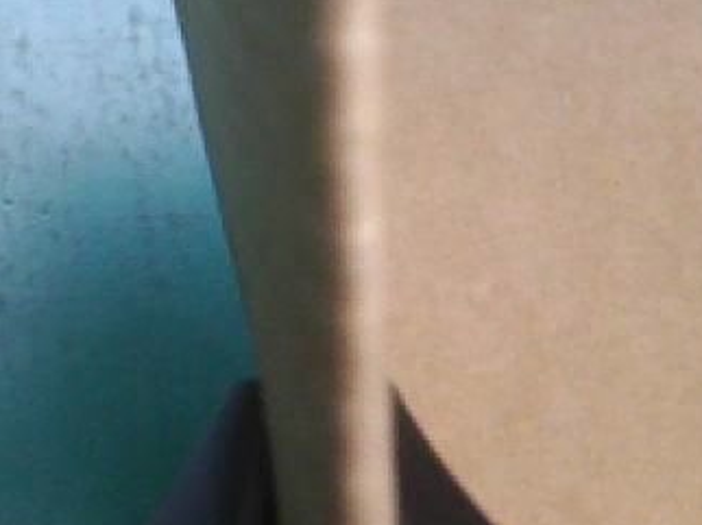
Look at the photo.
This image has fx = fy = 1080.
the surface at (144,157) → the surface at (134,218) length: 18 millimetres
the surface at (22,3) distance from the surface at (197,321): 104 millimetres
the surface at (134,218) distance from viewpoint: 303 millimetres
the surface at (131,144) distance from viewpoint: 306 millimetres
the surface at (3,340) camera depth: 286 millimetres
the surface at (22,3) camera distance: 300 millimetres
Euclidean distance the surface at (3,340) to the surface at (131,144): 65 millimetres
